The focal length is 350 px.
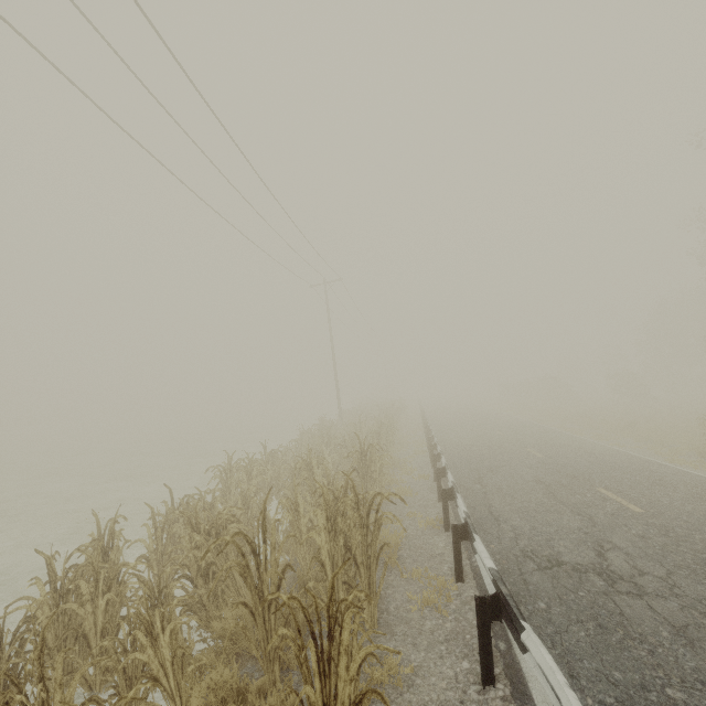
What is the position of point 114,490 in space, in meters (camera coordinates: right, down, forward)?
(-10.47, 6.02, 15.47)

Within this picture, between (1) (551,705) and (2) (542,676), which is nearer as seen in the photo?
(2) (542,676)

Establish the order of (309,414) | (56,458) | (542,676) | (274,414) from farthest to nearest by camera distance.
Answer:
1. (274,414)
2. (309,414)
3. (56,458)
4. (542,676)

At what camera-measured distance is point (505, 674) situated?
3.89 m

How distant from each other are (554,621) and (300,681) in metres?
3.20

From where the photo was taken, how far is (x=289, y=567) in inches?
171

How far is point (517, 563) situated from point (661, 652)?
220cm

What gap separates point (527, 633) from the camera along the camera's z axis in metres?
3.31

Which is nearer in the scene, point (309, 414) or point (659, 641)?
point (659, 641)

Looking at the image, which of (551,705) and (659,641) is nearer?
(551,705)

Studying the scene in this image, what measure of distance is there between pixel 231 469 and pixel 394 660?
7.62m

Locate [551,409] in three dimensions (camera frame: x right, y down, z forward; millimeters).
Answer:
(16723, 4798, 29812)

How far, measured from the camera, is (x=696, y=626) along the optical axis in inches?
164

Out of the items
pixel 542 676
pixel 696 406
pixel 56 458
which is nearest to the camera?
pixel 542 676

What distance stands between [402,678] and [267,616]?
1.68m

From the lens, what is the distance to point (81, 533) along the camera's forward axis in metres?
10.5

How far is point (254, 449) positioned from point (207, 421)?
32173 millimetres

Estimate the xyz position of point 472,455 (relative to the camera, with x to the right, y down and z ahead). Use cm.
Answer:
(497, 423, 1465)

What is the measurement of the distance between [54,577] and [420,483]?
9520 millimetres

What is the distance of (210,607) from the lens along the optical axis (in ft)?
16.7

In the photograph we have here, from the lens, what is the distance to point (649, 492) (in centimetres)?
882

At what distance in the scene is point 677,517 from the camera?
7.20 m
